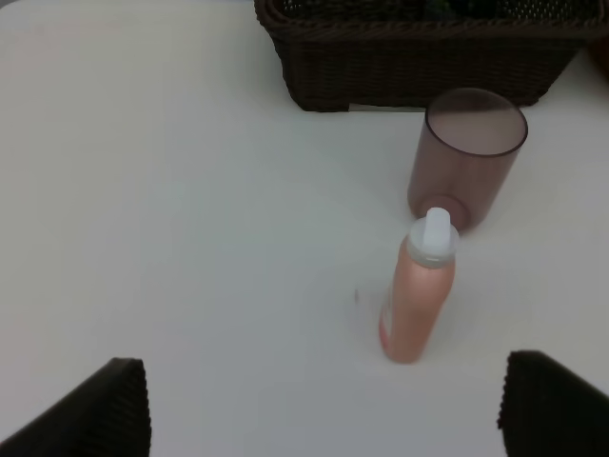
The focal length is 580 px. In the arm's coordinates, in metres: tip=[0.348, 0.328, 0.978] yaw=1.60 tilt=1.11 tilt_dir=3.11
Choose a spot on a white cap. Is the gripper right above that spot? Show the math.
White cap: pixel (435, 238)
Going straight down, the gripper lands: below the image
Gap right in the image ~ 0.082 m
Gap up in the image ~ 0.147 m
Image right, in the arm's axes = (cos(yaw), sin(yaw)) = (cos(1.60), sin(1.60)) = (-0.029, 1.000)
Image up, in the arm's axes = (-sin(yaw), cos(yaw)) = (-1.000, -0.029)
Move = gap right * image right + gap up * image up = 0.082 * (-0.029, 1.000) + 0.147 * (-1.000, -0.029) = (-0.149, 0.078) m
Target = tip + move = (0.348, 0.328) + (-0.149, 0.078) = (0.199, 0.406) m
Distance to move = sqrt((-0.149)**2 + 0.078**2) = 0.168 m
Lined up (within 0.02 m)? 0.168 >= 0.02, so no
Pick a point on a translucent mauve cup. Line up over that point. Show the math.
Translucent mauve cup: pixel (466, 161)
Going straight down, the gripper lands: below the image
Gap right in the image ~ 0.119 m
Gap up in the image ~ 0.226 m
Image right, in the arm's axes = (cos(yaw), sin(yaw)) = (cos(1.60), sin(1.60)) = (-0.029, 1.000)
Image up, in the arm's axes = (-sin(yaw), cos(yaw)) = (-1.000, -0.029)
Move = gap right * image right + gap up * image up = 0.119 * (-0.029, 1.000) + 0.226 * (-1.000, -0.029) = (-0.229, 0.112) m
Target = tip + move = (0.348, 0.328) + (-0.229, 0.112) = (0.119, 0.440) m
Distance to move = sqrt((-0.229)**2 + 0.112**2) = 0.255 m
Lined up already (within 0.02 m)? 0.255 >= 0.02, so no
